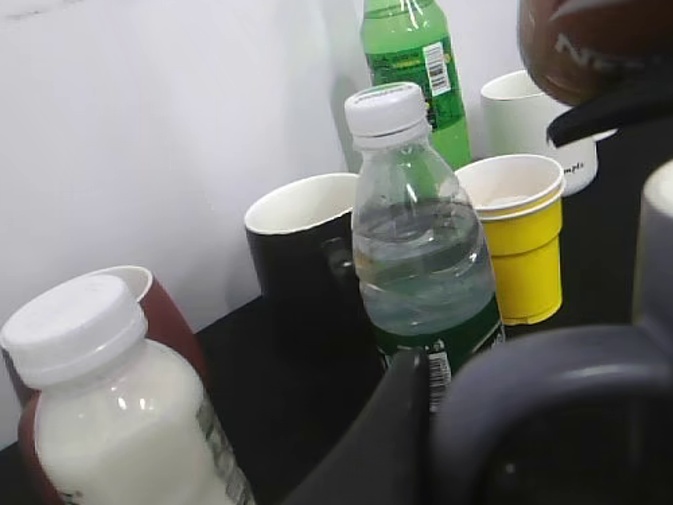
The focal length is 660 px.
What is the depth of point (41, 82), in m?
0.378
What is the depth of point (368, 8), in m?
0.448
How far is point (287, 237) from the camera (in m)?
0.368
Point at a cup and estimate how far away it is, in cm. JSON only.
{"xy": [512, 177], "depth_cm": 41.4}
